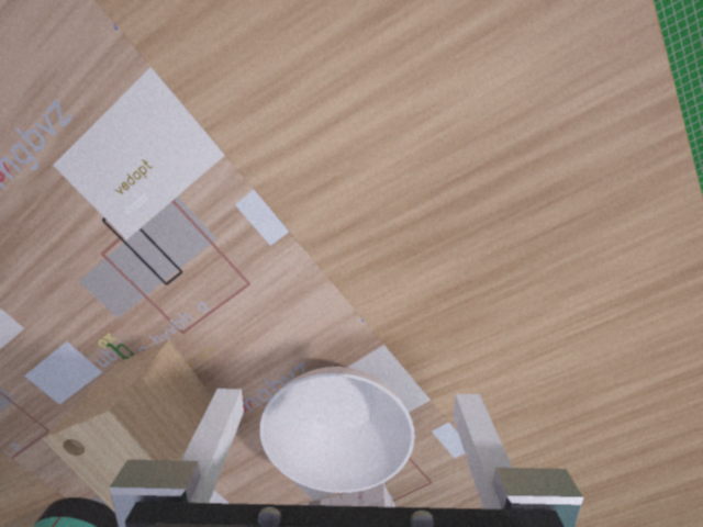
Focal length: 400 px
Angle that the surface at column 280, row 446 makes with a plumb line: 27 degrees
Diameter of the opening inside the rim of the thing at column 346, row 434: 8.1 centimeters
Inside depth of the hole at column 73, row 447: 0.5 centimeters
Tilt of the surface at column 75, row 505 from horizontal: 90 degrees
